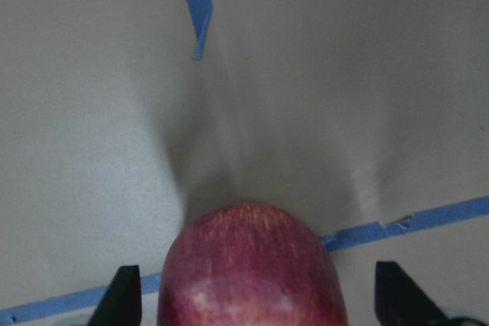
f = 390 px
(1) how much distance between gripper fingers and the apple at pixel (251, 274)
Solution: Approx. 3.6 centimetres
